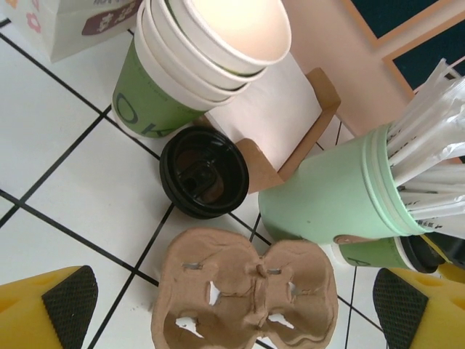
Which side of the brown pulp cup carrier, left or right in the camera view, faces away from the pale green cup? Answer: left
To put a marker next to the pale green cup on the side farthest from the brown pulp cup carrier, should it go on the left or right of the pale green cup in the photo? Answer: right
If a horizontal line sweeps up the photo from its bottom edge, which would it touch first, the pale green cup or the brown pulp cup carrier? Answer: the brown pulp cup carrier
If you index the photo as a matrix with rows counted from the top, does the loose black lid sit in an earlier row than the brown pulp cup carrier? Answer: yes
